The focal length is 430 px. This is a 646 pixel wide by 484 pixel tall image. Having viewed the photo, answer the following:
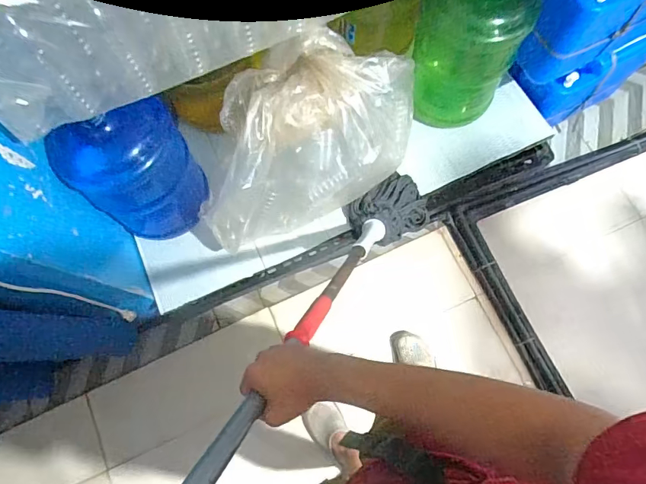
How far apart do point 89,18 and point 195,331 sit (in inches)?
34.57

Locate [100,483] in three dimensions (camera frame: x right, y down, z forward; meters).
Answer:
(-0.616, 0.668, 1.172)

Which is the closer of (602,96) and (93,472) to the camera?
(93,472)

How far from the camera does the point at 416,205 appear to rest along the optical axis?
1.20 m

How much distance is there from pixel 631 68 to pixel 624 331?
81.9 cm

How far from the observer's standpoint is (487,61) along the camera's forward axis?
3.518 feet

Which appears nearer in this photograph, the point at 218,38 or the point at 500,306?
the point at 218,38

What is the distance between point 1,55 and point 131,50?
18.2 cm

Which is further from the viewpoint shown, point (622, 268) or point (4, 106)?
point (622, 268)

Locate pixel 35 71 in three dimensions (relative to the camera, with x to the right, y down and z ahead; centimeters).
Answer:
(-44.3, -26.2, 65.0)

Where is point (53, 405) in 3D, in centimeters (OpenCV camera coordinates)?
(-75.0, 45.7, 117.8)

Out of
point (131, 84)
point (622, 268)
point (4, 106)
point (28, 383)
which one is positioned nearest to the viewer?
point (4, 106)

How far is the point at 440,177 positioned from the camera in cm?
130.9

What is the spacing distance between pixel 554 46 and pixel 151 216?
107.0 centimetres

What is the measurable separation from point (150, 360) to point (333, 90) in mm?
908

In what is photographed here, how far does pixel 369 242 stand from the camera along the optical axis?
1014 millimetres

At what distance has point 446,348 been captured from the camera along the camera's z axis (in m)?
1.40

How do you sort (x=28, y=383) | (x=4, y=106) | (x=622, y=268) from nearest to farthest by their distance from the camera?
(x=4, y=106) < (x=28, y=383) < (x=622, y=268)

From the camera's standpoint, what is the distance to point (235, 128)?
945 millimetres

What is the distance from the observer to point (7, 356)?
1.04m

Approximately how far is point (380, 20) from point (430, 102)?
0.28 m

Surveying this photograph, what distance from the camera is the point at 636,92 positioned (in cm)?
161.9

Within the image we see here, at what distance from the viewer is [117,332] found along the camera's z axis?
118.0cm
